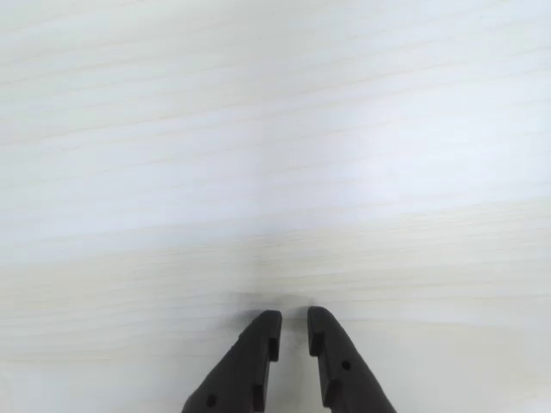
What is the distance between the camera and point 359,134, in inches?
4.8 inches

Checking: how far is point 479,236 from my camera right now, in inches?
4.6 inches

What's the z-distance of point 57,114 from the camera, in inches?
5.4 inches

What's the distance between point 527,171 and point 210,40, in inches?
5.4 inches

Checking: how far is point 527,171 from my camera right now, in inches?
4.5 inches

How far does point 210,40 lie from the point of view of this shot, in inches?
5.1 inches

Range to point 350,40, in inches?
4.8 inches

